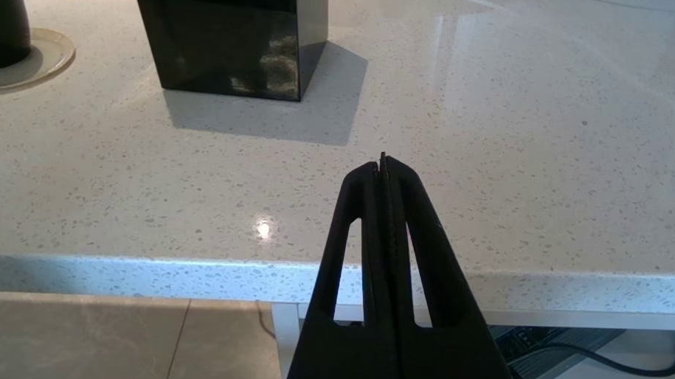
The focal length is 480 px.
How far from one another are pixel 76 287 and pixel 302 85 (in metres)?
0.218

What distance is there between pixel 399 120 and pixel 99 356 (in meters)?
1.074

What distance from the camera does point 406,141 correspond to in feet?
1.159

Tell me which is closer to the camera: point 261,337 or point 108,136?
point 108,136

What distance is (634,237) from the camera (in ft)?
0.924

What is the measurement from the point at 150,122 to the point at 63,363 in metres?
1.007

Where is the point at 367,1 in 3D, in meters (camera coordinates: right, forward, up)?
(0.035, 0.563, 0.222)

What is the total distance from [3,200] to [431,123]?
30.4 cm

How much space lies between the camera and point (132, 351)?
113.8cm

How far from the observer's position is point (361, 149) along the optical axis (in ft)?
1.135

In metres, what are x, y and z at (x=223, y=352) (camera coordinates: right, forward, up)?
(-0.272, 1.136, -0.391)

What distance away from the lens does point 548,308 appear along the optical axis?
0.281 m

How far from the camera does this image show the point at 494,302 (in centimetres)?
27.9

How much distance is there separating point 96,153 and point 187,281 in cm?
13.6

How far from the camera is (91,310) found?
4.067 ft

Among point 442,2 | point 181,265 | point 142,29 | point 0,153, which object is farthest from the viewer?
point 442,2

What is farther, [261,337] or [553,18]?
[261,337]

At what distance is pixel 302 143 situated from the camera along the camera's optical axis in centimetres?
35.3

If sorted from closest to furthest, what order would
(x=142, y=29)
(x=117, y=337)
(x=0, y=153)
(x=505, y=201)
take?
(x=505, y=201), (x=0, y=153), (x=142, y=29), (x=117, y=337)

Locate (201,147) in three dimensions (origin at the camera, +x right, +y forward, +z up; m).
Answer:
(-0.099, 0.352, 0.031)

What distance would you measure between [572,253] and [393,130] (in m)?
0.154

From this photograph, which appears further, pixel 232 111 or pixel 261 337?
pixel 261 337

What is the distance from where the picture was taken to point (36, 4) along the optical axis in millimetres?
561
